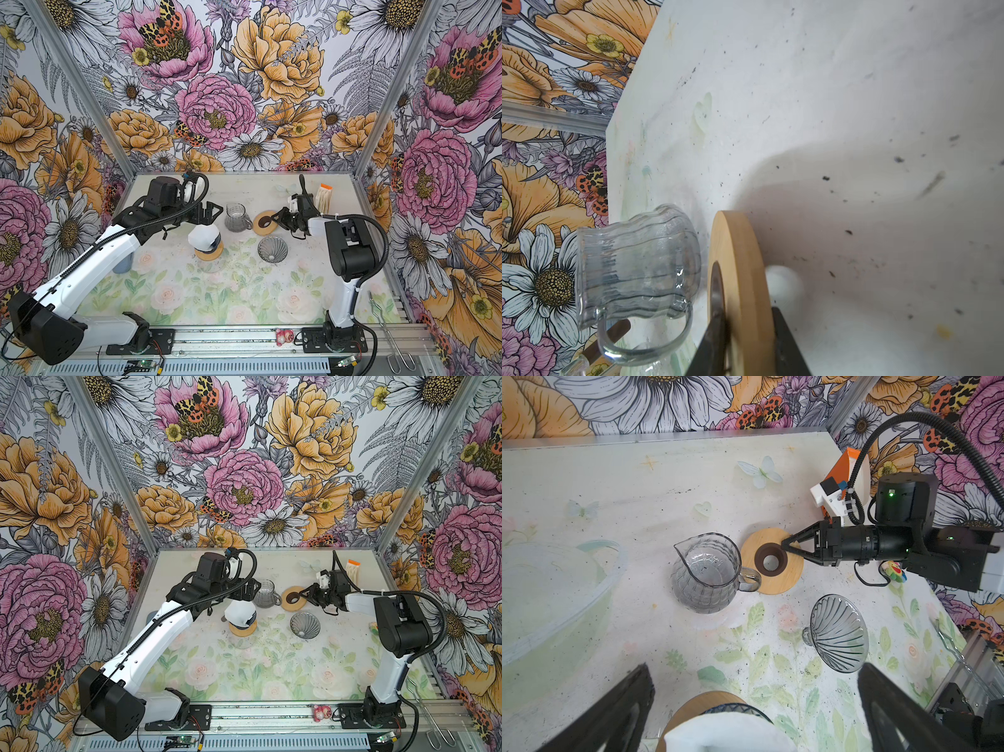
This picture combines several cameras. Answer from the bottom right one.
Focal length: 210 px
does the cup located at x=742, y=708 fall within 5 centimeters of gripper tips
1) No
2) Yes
1
